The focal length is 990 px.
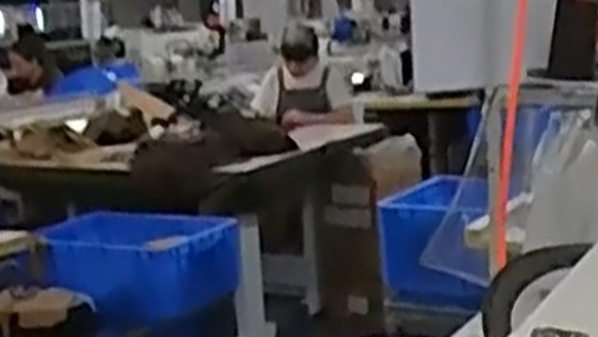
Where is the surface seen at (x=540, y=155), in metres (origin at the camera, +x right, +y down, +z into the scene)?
(0.306, -0.017, 1.254)

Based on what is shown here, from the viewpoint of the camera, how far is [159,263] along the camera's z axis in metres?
2.278

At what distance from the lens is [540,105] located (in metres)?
1.245

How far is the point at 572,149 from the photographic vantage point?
1.258 meters

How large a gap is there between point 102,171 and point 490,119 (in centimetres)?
180.0

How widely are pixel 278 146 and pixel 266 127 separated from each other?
0.067 m

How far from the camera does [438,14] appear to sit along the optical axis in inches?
49.46

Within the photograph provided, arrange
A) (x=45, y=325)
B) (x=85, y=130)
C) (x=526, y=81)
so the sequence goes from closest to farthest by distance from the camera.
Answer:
(x=526, y=81) → (x=45, y=325) → (x=85, y=130)

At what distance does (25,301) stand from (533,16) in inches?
53.71

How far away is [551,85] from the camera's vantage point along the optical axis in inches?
47.49

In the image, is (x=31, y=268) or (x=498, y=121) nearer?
(x=498, y=121)

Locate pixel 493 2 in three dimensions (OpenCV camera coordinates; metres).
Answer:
(0.238, -0.203, 1.218)

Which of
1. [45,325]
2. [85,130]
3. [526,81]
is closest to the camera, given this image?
[526,81]

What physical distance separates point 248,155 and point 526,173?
5.366ft

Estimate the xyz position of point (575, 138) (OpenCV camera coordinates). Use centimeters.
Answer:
(35.2, -3.8, 125.9)

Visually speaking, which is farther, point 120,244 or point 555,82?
point 120,244

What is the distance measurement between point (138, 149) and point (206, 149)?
197 mm

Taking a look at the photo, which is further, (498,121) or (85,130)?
(85,130)

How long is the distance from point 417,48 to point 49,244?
1.281 metres

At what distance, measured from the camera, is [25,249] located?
88.81 inches

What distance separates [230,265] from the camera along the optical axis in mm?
2387

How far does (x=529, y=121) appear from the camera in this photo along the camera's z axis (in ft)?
4.073

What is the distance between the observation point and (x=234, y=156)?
2.783m
